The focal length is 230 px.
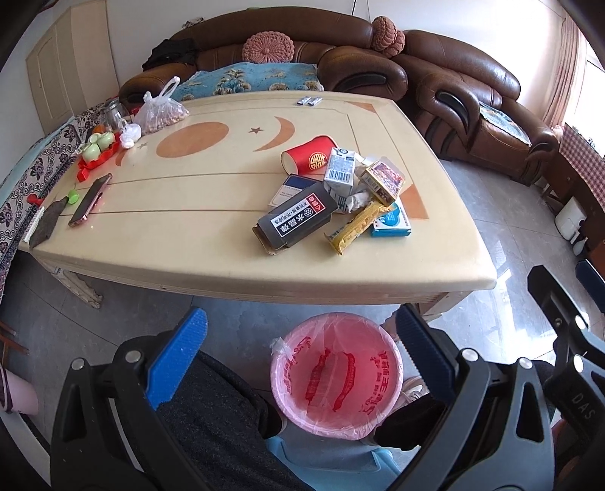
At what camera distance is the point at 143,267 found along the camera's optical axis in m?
0.294

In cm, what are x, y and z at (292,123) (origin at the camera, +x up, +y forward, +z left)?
(31.6, 55.7, 2.6)

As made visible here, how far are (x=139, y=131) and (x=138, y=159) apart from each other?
5.68 inches

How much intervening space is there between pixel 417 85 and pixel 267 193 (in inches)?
49.85

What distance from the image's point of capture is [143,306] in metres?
0.715

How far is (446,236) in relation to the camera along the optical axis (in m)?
0.336

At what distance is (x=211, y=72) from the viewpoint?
45.65 inches

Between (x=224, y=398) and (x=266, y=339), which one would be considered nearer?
(x=224, y=398)

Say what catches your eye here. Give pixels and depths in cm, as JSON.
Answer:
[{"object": "long box", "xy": [297, 223], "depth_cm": 29.6}, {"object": "tabletop", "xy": [182, 242], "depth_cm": 32.1}, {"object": "bin", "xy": [337, 378], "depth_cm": 58.6}, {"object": "cup", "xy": [308, 157], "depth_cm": 37.2}]

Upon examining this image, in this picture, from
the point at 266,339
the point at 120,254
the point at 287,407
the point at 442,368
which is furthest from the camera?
the point at 266,339

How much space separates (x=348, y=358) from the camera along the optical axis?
606mm

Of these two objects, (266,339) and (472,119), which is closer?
(266,339)

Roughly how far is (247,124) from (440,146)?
4.292 ft

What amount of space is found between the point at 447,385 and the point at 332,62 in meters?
1.349

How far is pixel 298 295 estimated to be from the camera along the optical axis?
1.012 feet

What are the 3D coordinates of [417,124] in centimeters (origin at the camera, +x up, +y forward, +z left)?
(72.5, 116.6, -70.0)

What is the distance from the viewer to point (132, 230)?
0.335 m

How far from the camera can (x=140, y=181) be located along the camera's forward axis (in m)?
0.419
